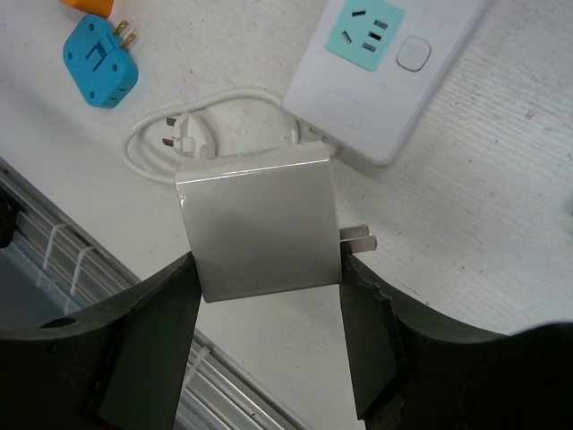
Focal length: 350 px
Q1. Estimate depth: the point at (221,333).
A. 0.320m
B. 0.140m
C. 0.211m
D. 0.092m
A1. A

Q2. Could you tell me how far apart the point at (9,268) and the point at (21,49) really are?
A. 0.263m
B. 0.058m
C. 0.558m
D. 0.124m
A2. A

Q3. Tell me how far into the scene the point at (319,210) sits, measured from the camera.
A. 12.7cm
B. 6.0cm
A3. A

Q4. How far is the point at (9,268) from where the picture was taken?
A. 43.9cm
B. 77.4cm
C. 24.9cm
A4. A

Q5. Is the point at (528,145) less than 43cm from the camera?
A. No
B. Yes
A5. B

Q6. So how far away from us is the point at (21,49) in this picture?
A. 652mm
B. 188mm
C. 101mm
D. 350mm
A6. D

